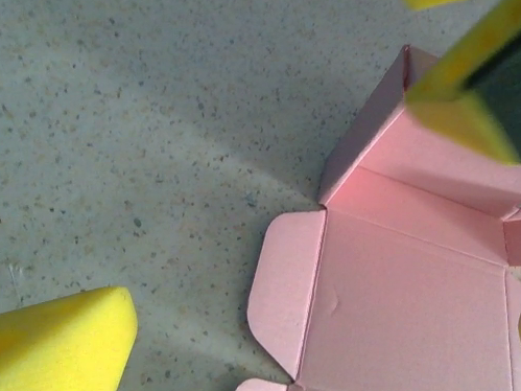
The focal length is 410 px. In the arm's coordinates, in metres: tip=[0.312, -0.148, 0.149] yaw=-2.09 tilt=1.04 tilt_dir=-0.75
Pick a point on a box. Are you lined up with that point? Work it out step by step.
Box: pixel (404, 298)
Going straight down, the gripper lands at: (225, 356)
Gap right in the picture ≈ 0.107 m
Gap up in the picture ≈ 0.038 m
Picture right, in the arm's axes = (cos(yaw), sin(yaw)) = (cos(-2.09), sin(-2.09)) = (-0.496, -0.868)
Picture up, in the arm's axes = (-sin(yaw), cos(yaw)) = (0.868, -0.496)
Move = gap right × picture right + gap up × picture up = 0.107 × (-0.496, -0.868) + 0.038 × (0.868, -0.496) = (-0.020, -0.112) m
Goal = tip + move = (0.312, -0.148) + (-0.020, -0.112) = (0.292, -0.260) m
Distance to move = √((-0.020)² + (-0.112)²) = 0.114 m
Lined up (within 0.02 m)? 0.114 ≥ 0.02, so no
